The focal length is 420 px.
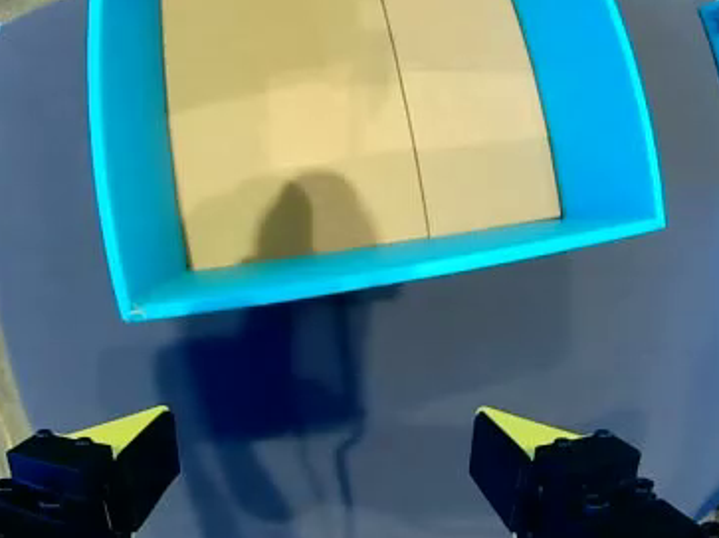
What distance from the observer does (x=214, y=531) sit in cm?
37.4

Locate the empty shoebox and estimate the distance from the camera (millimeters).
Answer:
(141, 127), 259 millimeters

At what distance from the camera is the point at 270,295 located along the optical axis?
0.218 metres

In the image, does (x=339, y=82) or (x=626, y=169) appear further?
(x=339, y=82)

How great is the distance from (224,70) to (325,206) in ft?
0.504

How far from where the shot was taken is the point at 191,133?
329mm

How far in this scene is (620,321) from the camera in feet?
1.366

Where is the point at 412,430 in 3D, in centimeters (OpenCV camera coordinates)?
(5.4, 15.9, 39.0)

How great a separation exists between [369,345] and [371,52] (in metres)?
0.266

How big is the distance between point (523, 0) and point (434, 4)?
0.314ft

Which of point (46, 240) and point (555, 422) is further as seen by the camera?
point (555, 422)

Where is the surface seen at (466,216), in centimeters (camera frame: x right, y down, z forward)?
(9.8, -4.7, 37.1)

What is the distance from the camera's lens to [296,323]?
0.363 m

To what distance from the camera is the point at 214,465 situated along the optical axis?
367 millimetres

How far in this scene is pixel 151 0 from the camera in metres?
0.283

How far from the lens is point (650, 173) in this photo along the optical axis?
25.0cm

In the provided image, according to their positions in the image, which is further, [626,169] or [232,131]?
[232,131]

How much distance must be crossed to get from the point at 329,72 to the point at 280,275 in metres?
0.198
